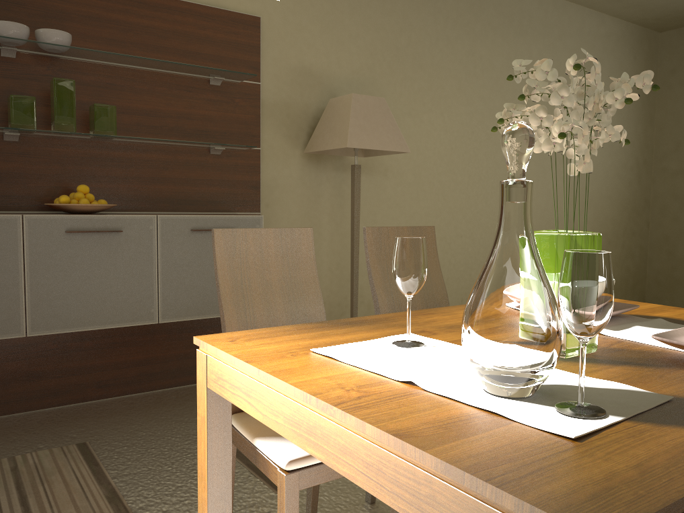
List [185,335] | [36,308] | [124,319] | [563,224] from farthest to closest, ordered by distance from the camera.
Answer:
[563,224], [185,335], [124,319], [36,308]

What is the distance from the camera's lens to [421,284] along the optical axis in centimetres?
125

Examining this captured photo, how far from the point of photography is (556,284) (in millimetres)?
1191

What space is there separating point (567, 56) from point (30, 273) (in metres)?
4.88

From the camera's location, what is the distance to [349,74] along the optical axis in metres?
4.15

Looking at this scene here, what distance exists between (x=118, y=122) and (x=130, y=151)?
16 centimetres

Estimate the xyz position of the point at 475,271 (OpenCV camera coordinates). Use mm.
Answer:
(1129, 131, 5029)

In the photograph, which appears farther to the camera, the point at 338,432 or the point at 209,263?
the point at 209,263

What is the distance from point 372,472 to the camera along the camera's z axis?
83 cm

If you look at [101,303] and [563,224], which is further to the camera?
[563,224]

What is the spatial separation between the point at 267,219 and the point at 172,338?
3.13 ft

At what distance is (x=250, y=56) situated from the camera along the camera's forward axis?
3.68 meters

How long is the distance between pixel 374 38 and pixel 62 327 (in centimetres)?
283

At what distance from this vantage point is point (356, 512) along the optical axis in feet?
6.98

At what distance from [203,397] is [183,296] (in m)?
1.94

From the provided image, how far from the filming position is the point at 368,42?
4.22 m

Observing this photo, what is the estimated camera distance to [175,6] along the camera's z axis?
3.39 metres

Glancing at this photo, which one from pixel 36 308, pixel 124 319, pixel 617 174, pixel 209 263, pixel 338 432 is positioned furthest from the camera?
pixel 617 174

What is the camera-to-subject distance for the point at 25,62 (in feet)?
9.81

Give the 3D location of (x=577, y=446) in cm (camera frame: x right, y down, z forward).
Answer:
(30, 24, 75)

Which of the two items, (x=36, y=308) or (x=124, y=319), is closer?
(x=36, y=308)

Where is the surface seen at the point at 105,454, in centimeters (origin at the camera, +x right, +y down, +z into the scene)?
(-103, 86, 260)

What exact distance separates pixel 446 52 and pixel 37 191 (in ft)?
10.3
